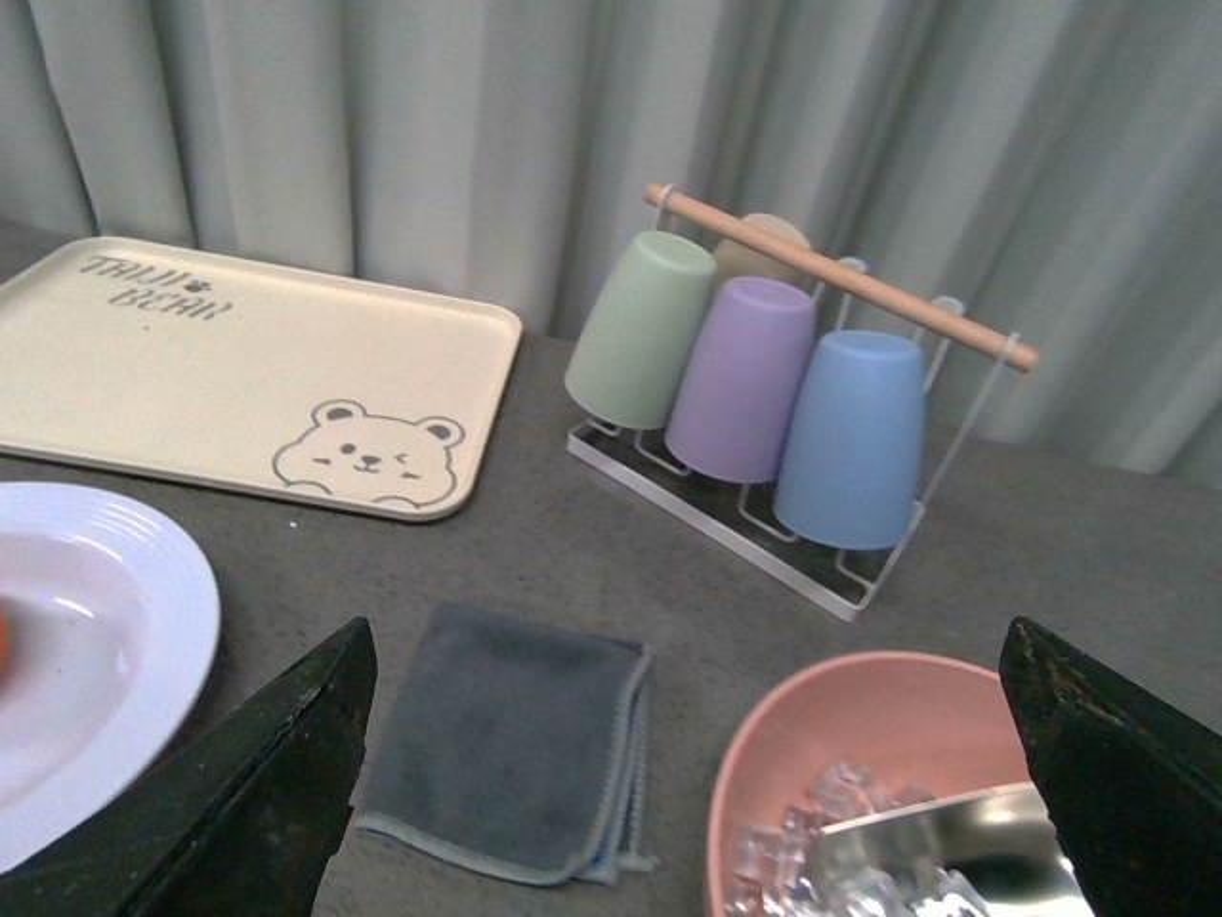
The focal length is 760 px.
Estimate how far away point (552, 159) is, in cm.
59.6
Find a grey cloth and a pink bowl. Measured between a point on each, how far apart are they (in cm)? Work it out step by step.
Grey cloth: pixel (506, 747), depth ≈ 36.0 cm
Pink bowl: pixel (860, 734), depth ≈ 34.1 cm
Offset across the image ≈ 16.2 cm
Depth offset = 36.0 - 34.1 = 1.9 cm
Straight-line distance = √(offset across the image² + depth offset²) = √(16.2² + 1.9²) = 16.3 cm
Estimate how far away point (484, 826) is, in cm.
33.2
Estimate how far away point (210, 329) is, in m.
0.60
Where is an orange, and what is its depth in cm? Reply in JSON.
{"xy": [6, 644], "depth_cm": 36.8}
